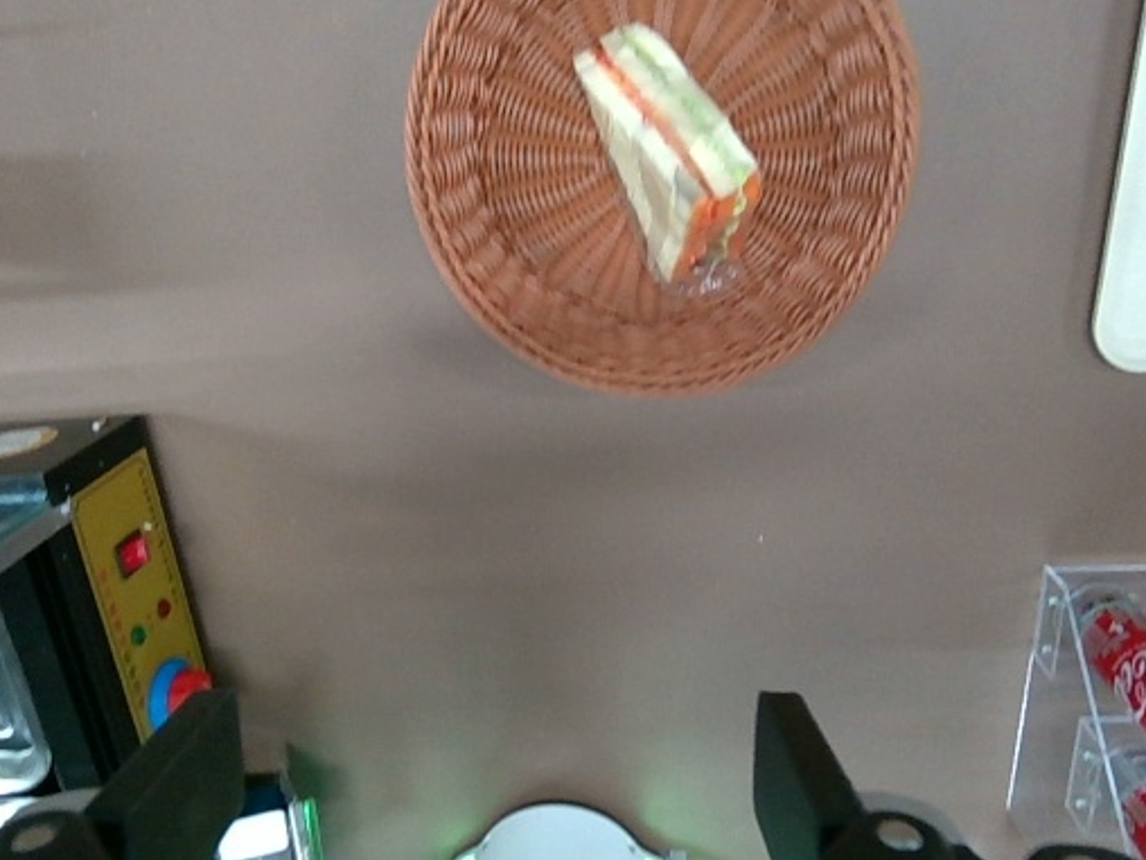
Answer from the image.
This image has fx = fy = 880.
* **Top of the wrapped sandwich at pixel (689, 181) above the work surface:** 14 centimetres
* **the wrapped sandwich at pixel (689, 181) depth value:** 44 centimetres
